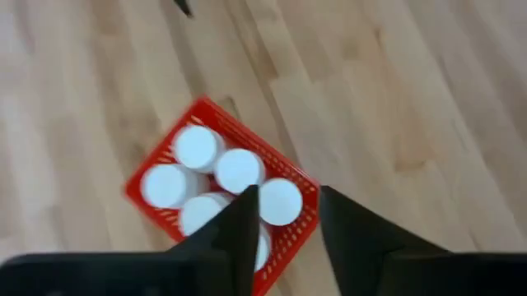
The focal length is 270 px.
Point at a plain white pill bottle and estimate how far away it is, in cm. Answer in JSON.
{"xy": [198, 144], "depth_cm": 21.8}
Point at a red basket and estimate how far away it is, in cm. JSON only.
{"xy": [206, 114], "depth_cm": 24.8}
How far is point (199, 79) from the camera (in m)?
0.303
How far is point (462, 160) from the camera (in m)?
0.274
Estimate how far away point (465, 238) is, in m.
0.263
